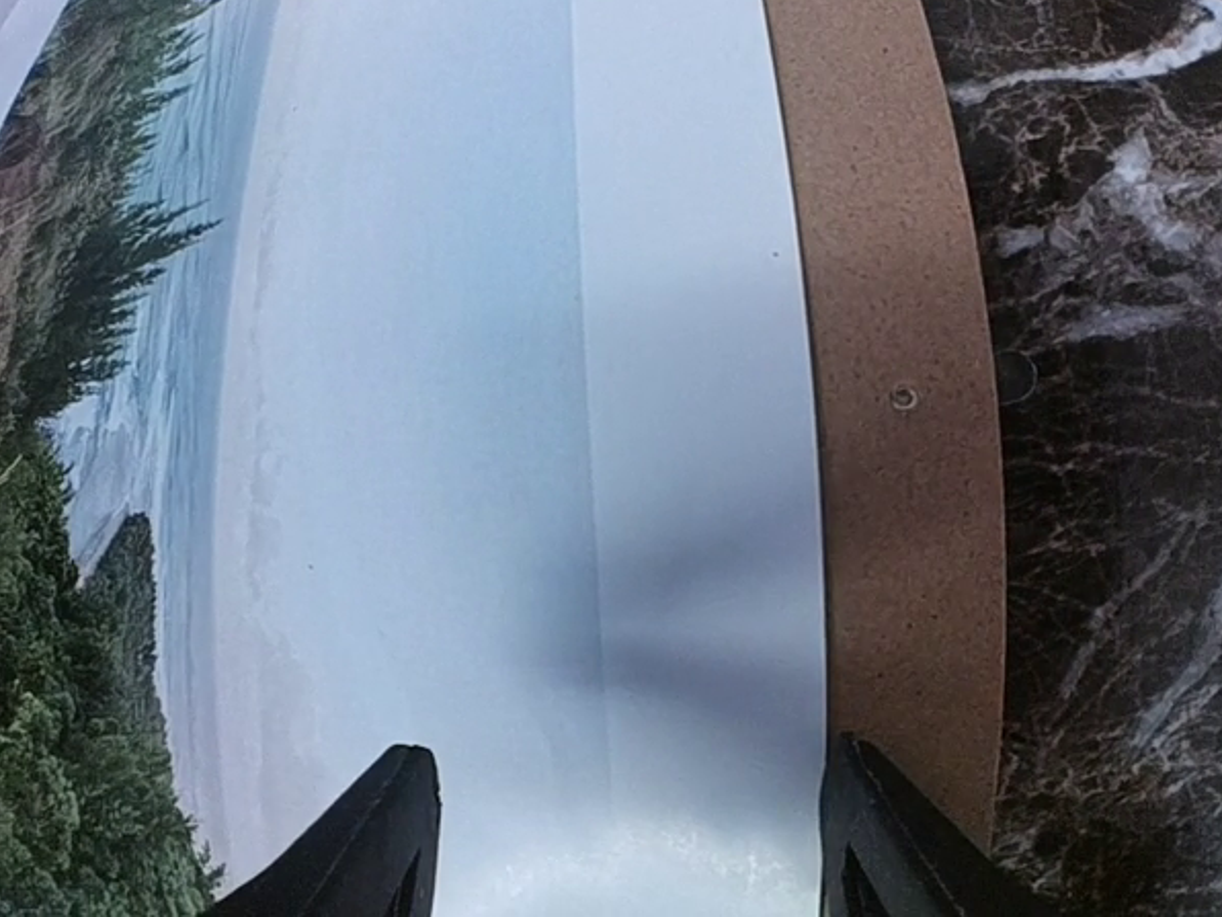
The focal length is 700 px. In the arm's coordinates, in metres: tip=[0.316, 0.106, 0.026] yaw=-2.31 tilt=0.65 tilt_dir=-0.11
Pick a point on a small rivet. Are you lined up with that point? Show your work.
Small rivet: pixel (907, 396)
Going straight down, the gripper lands at: (668, 747)
Error right in the picture: about 0.037 m
Error up in the picture: about 0.056 m
Picture right, in the arm's axes = (cos(yaw), sin(yaw)) = (cos(-2.31), sin(-2.31)) = (-0.674, -0.739)
Picture up, in the arm's axes = (-sin(yaw), cos(yaw)) = (0.739, -0.674)
Move = error right * picture right + error up * picture up = 0.037 * (-0.674, -0.739) + 0.056 * (0.739, -0.674) = (0.016, -0.065) m
Target = tip + move = (0.316, 0.106) + (0.016, -0.065) = (0.332, 0.041) m
Length of the move = sqrt(0.016^2 + (-0.065)^2) = 0.067 m
Lined up (within 0.02 m)? 0.067 >= 0.02, so no
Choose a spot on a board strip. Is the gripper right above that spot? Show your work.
Board strip: pixel (892, 343)
Going straight down, the gripper lands at: (668, 747)
Error right in the picture: about 0.035 m
Error up in the picture: about 0.063 m
Picture right, in the arm's axes = (cos(yaw), sin(yaw)) = (cos(-2.31), sin(-2.31)) = (-0.674, -0.739)
Picture up, in the arm's axes = (-sin(yaw), cos(yaw)) = (0.739, -0.674)
Move = error right * picture right + error up * picture up = 0.035 * (-0.674, -0.739) + 0.063 * (0.739, -0.674) = (0.023, -0.068) m
Target = tip + move = (0.316, 0.106) + (0.023, -0.068) = (0.339, 0.038) m
Length of the move = sqrt(0.023^2 + (-0.068)^2) = 0.072 m
Lined up (within 0.02 m)? 0.072 >= 0.02, so no
